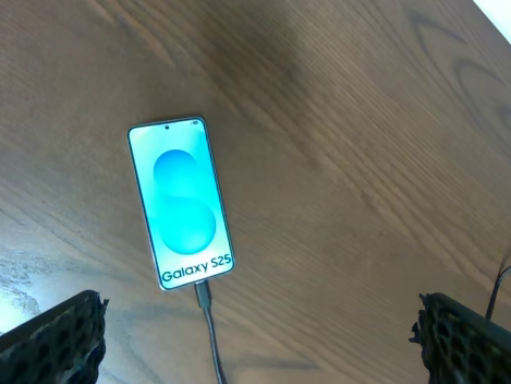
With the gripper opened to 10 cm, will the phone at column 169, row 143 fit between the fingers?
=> Yes.
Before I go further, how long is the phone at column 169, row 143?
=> 14.5 cm end to end.
